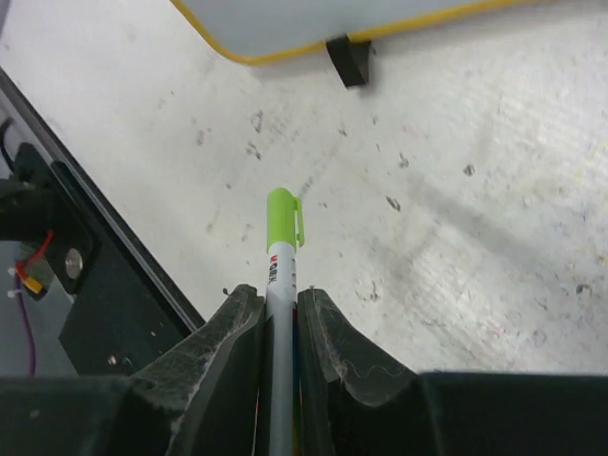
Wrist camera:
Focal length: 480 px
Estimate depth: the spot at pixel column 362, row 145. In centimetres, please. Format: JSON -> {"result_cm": 29}
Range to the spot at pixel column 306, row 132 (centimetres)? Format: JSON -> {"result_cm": 31}
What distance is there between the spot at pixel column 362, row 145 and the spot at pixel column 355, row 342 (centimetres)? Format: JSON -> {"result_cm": 21}
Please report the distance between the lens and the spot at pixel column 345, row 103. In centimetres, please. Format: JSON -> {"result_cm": 30}
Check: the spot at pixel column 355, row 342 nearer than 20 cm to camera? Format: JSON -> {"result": true}
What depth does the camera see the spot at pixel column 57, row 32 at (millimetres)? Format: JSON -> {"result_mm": 517}
